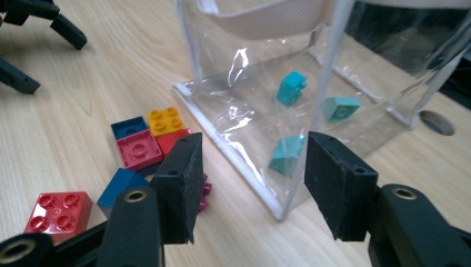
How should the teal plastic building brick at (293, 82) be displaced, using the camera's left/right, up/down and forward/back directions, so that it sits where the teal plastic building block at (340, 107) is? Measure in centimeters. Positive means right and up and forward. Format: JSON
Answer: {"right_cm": 6, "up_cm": -3, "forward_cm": 0}
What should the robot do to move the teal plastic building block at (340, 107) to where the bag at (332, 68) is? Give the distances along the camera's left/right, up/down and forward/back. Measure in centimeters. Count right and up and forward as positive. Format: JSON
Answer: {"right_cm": -7, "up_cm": 0, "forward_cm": -16}
